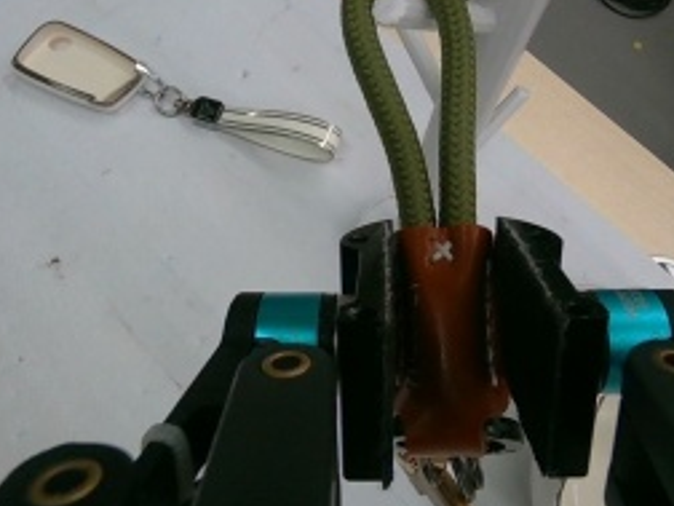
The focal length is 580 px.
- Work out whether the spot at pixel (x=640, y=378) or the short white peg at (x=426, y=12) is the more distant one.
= short white peg at (x=426, y=12)
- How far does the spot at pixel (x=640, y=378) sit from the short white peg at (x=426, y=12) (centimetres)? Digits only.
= 8.8
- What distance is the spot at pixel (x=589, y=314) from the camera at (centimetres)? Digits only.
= 7.2
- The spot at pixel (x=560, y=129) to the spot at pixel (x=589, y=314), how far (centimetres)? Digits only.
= 35.7
